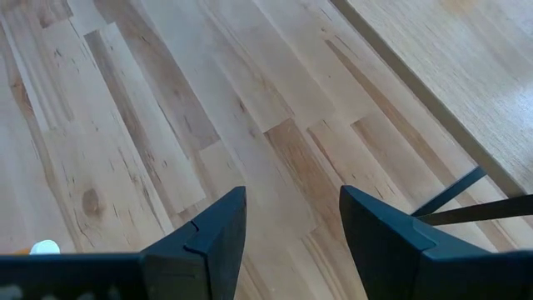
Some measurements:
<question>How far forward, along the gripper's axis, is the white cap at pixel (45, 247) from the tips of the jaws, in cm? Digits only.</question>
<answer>11.6</answer>
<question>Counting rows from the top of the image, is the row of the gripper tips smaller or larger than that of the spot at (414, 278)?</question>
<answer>smaller</answer>
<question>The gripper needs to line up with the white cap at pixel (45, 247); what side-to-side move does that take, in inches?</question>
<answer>left by 9.2</answer>
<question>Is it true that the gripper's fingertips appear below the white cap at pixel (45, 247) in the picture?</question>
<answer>no</answer>
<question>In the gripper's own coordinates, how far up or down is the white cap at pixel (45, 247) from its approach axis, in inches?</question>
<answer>down by 4.9</answer>
